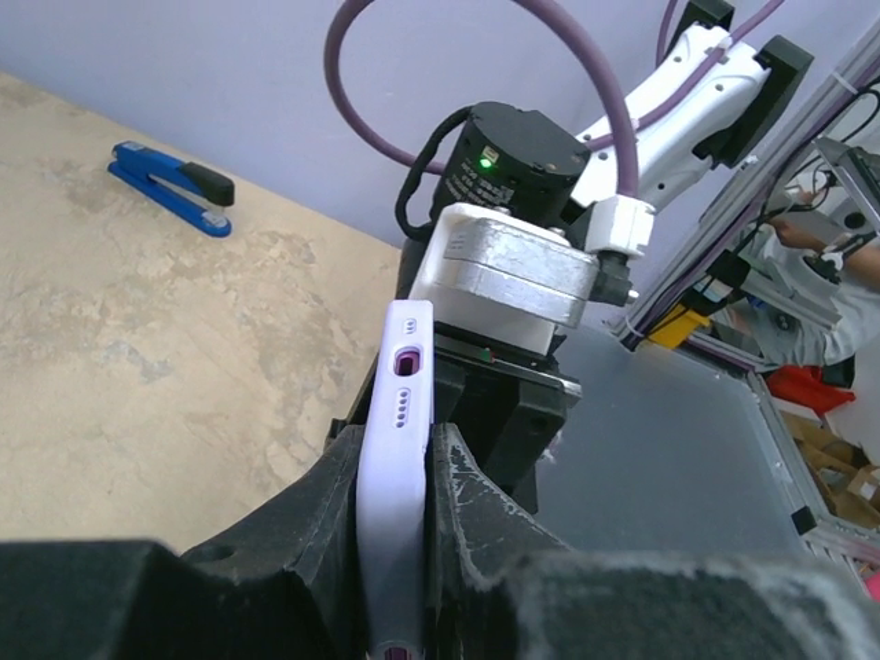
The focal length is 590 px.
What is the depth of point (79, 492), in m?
0.407
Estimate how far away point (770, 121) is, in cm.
44.1
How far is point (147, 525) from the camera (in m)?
0.413
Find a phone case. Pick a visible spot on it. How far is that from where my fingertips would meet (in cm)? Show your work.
Where the fingertips would meet: at (404, 435), depth ≈ 14.8 cm
Phone case: at (396, 454), depth ≈ 10.5 cm
Ahead = object depth - fingertip depth = 10.5 - 14.8 = -4.3 cm
Right of the fingertips ≈ 0.1 cm
Down from the fingertips ≈ -0.4 cm
Straight-line distance = √(ahead² + right² + down²) = √((-4.3)² + 0.1² + (-0.4)²) = 4.3 cm
